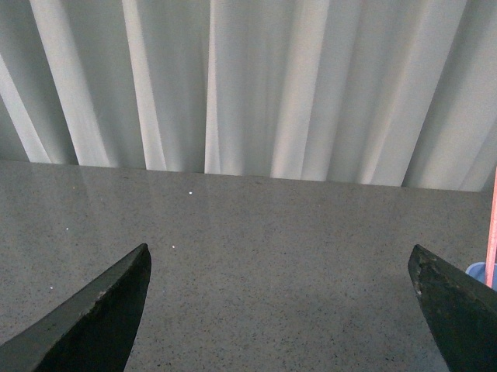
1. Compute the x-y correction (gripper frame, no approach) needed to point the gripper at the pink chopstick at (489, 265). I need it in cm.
The gripper should go 24.6 cm right and 16.1 cm down.
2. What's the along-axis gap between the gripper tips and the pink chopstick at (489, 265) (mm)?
The pink chopstick at (489, 265): 163 mm.
